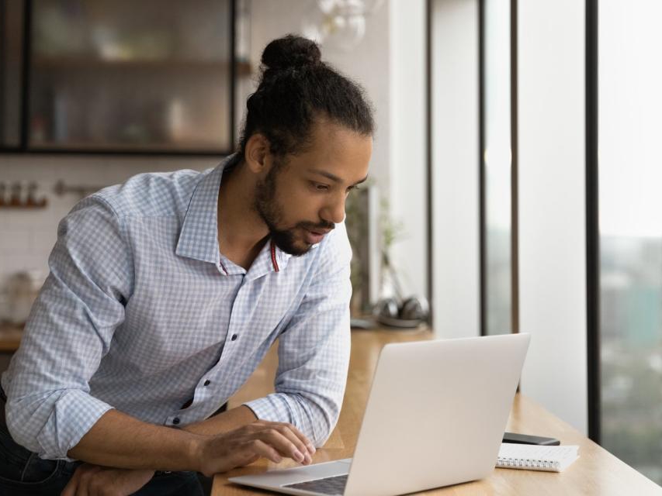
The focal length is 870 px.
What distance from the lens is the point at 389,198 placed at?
13.7 feet

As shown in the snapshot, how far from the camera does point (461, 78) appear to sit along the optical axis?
13.4 feet

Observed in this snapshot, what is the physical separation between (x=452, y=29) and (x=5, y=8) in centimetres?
200

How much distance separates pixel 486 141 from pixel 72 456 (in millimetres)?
2561

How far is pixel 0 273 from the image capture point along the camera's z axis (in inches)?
158

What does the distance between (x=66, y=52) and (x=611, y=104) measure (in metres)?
2.46

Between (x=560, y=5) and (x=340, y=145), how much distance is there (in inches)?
54.5

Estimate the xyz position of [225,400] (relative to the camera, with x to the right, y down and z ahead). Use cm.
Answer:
(-21, 30, 174)

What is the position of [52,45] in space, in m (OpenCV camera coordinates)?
(-1.20, -0.87, 3.73)

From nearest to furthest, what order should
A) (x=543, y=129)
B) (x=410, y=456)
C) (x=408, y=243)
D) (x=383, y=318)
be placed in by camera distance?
(x=410, y=456)
(x=543, y=129)
(x=383, y=318)
(x=408, y=243)

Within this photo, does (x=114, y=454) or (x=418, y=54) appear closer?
(x=114, y=454)

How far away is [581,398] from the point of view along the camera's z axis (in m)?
2.42

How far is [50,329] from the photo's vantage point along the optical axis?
4.56 ft

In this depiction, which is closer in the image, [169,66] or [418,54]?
[169,66]

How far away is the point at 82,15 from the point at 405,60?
5.89ft

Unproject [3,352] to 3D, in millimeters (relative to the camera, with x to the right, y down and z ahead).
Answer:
(-1316, 419, 3484)

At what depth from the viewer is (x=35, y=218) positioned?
405 cm

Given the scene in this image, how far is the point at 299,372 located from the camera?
5.24 ft

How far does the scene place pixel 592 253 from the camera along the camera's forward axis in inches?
88.7

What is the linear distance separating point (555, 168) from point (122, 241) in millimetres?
1451

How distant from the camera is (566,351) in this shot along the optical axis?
251 centimetres

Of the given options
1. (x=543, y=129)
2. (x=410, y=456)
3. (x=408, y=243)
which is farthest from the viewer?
(x=408, y=243)

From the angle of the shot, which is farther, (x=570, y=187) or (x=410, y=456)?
(x=570, y=187)
